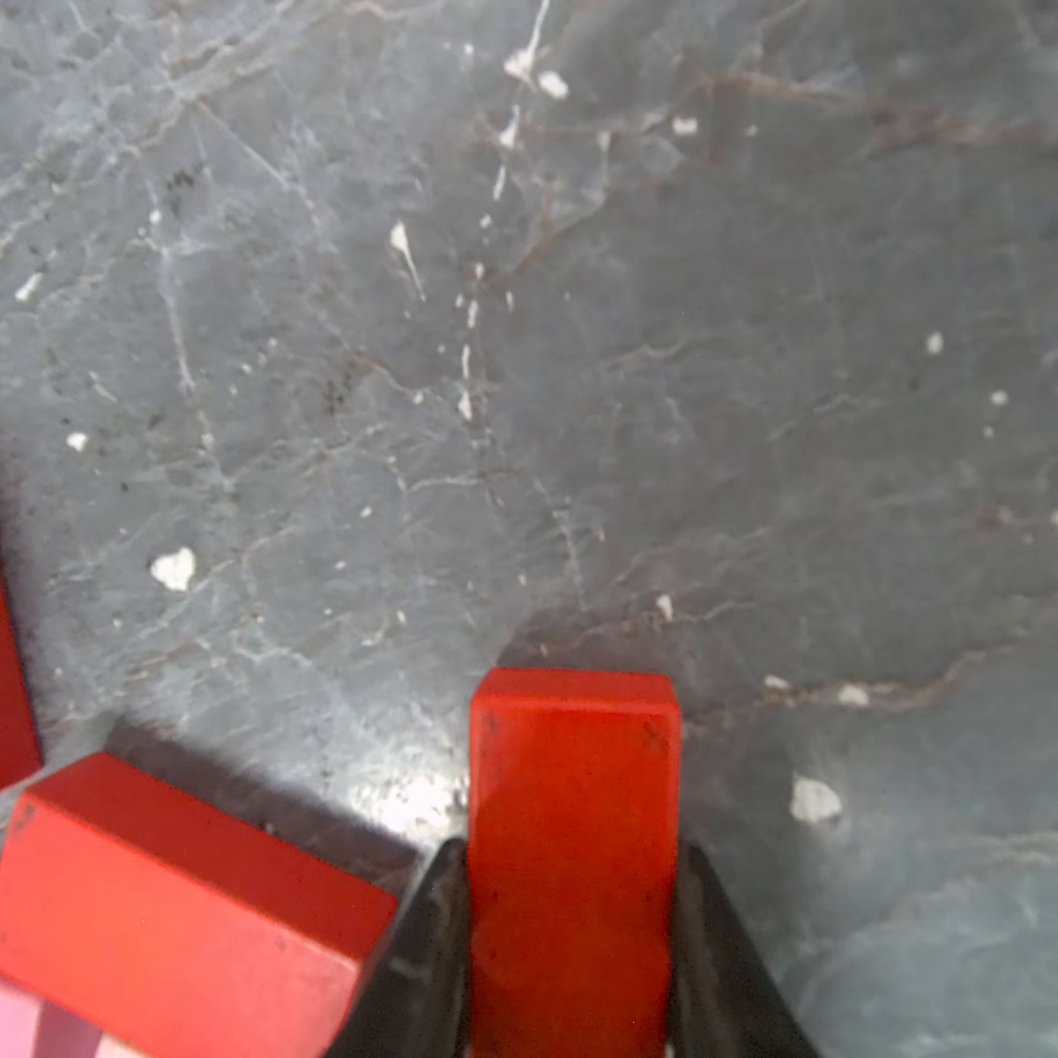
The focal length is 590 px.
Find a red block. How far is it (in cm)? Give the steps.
Pixel: (573, 736)
Endpoints: (468, 862), (675, 868)
Span in pixels = √((675 - 468)² + (868 - 862)²) = 207 px
Actual span ≈ 2.9 cm
Depth = focal length × actual span / span in pixels = 590 × 2.9 / 207 = 8.3 cm
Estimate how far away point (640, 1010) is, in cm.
8.2
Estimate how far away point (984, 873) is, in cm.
9.2
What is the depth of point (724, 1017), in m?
0.062
